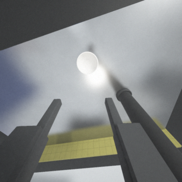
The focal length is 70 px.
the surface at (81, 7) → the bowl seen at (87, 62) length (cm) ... 86
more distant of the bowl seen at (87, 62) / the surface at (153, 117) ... surface at (153, 117)
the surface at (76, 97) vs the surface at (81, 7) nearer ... surface at (76, 97)
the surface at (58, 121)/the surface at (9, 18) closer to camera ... surface at (58, 121)
